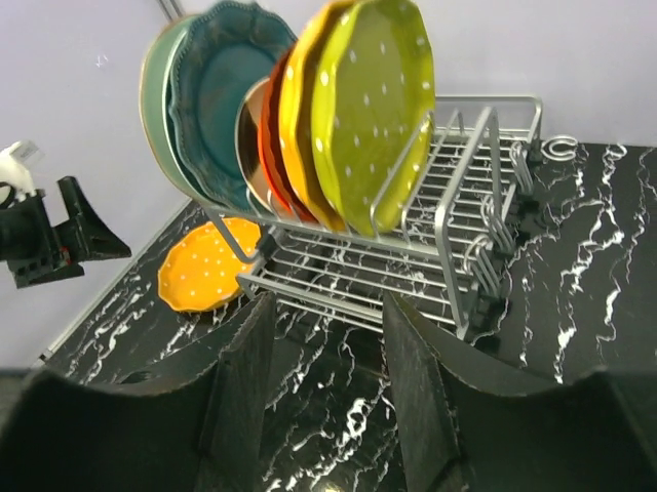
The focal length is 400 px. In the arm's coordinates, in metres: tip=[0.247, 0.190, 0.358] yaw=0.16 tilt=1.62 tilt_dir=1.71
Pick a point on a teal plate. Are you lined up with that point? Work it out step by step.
Teal plate: at (231, 48)
Where the gripper would land, going straight down: below the image
Offset right in the image ≈ -0.096 m
Offset up in the image ≈ 0.314 m
Image right, in the arm's axes = (cos(yaw), sin(yaw)) = (cos(0.16), sin(0.16)) = (0.987, 0.159)
Image up, in the arm's axes = (-sin(yaw), cos(yaw)) = (-0.159, 0.987)
Move = offset right × image right + offset up × image up = -0.096 × (0.987, 0.159) + 0.314 × (-0.159, 0.987) = (-0.145, 0.295) m
Goal = tip + move = (0.247, 0.190) + (-0.145, 0.295) = (0.102, 0.485) m
Length of the move = √((-0.145)² + 0.295²) = 0.329 m
Lined up (within 0.02 m)? 0.329 ≥ 0.02, so no
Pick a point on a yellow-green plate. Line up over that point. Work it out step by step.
Yellow-green plate: at (373, 94)
Where the gripper would land, going straight down: below the image
Offset right in the image ≈ 0.026 m
Offset up in the image ≈ 0.209 m
Image right, in the arm's axes = (cos(yaw), sin(yaw)) = (cos(0.16), sin(0.16)) = (0.987, 0.159)
Image up, in the arm's axes = (-sin(yaw), cos(yaw)) = (-0.159, 0.987)
Move = offset right × image right + offset up × image up = 0.026 × (0.987, 0.159) + 0.209 × (-0.159, 0.987) = (-0.008, 0.210) m
Goal = tip + move = (0.247, 0.190) + (-0.008, 0.210) = (0.239, 0.400) m
Length of the move = √((-0.008)² + 0.210²) = 0.210 m
Lined up before the move (within 0.02 m)? 0.210 ≥ 0.02, so no
